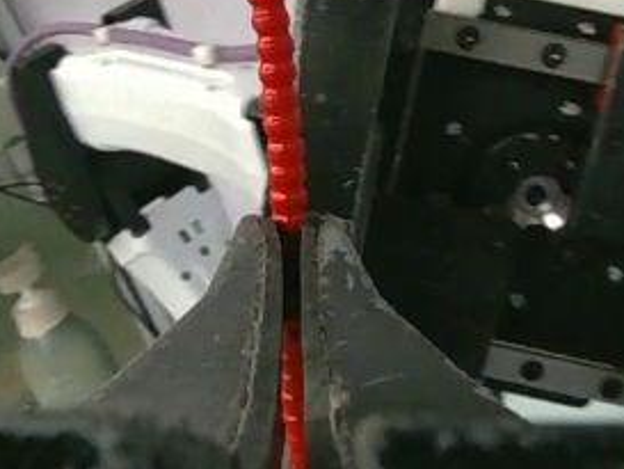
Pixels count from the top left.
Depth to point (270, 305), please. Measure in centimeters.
10.5 centimeters.
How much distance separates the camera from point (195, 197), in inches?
I'd estimate 22.8 inches.
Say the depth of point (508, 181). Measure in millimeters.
234 millimeters.
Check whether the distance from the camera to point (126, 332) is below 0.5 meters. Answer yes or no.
no
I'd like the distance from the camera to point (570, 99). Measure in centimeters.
22.8 centimeters.
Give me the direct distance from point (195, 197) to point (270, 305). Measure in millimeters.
About 480 millimeters apart.
